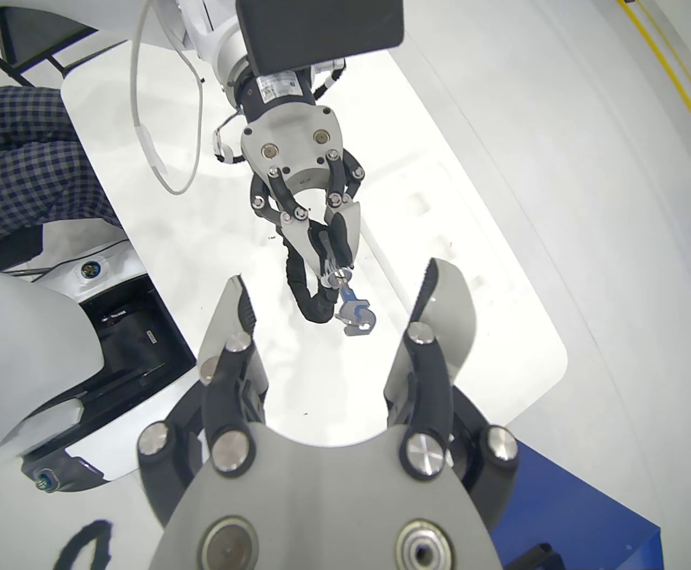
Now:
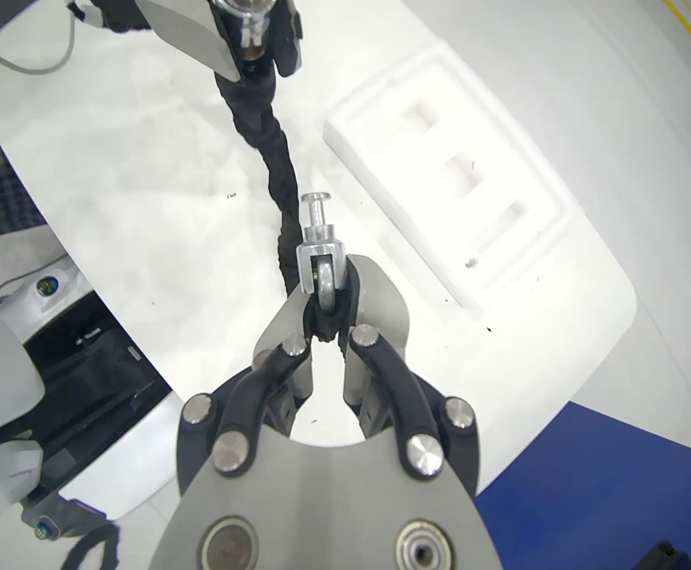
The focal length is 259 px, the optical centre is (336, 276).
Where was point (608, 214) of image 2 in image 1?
[583, 276]
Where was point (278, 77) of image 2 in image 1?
[320, 153]
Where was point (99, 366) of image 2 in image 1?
[119, 343]
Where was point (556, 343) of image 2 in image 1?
[495, 384]
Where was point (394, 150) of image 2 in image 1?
[396, 225]
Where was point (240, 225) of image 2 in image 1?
[275, 261]
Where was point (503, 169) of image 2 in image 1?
[473, 250]
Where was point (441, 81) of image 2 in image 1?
[439, 179]
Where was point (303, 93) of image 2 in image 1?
hidden
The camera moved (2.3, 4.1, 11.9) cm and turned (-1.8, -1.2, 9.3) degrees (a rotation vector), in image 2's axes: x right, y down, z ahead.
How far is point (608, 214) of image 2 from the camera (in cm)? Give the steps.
Same point in image 1: (583, 276)
Lens distortion: too large to triangulate
Estimated depth ≈ 103.6 cm
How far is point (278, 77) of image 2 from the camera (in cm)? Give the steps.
Same point in image 1: (320, 153)
Lens distortion: too large to triangulate
Estimated depth ≈ 34.4 cm
